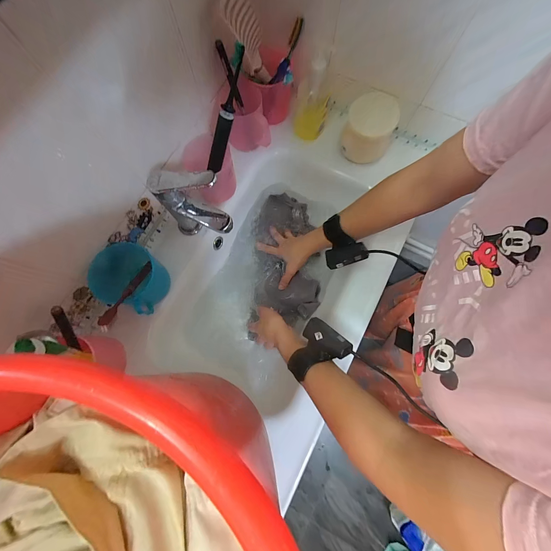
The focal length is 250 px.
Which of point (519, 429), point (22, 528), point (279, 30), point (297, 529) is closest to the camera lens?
point (519, 429)

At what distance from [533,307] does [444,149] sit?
0.224m

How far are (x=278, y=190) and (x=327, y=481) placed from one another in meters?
1.248

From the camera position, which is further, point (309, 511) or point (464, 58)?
point (309, 511)

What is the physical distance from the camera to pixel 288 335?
1.350ft

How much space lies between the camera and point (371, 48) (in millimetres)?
458

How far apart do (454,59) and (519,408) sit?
1.711 ft

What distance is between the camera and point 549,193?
178 millimetres

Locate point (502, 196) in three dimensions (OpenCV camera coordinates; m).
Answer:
(0.188, -0.065, 0.211)

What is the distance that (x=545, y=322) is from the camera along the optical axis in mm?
159

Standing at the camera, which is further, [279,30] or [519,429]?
[279,30]

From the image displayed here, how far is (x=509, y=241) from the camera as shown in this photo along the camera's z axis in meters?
0.196

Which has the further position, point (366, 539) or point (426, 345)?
point (366, 539)

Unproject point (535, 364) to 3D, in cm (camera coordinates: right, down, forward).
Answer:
(16.0, 5.5, 15.6)

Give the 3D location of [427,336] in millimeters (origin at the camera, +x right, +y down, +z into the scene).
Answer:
(151, 61, 252)

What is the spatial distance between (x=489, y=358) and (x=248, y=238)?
499mm

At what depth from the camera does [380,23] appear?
1.374 ft

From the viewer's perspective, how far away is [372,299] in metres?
0.501

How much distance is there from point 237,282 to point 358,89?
0.495 m

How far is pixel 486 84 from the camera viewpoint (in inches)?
16.70

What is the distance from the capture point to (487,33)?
37.3 centimetres

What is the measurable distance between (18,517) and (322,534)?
4.386 ft

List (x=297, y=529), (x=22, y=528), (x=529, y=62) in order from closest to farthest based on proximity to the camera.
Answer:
(x=22, y=528) < (x=529, y=62) < (x=297, y=529)
